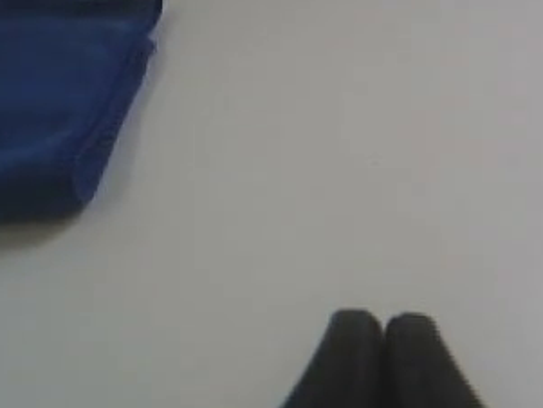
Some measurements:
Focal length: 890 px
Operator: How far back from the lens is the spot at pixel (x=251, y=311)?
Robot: 12.7 in
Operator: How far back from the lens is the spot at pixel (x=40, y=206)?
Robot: 14.5 in
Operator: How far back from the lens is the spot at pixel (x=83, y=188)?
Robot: 14.7 in
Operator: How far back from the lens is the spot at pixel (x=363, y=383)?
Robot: 3.8 in
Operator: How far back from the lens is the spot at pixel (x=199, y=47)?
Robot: 18.2 in
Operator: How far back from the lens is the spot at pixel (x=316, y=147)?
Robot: 15.4 in
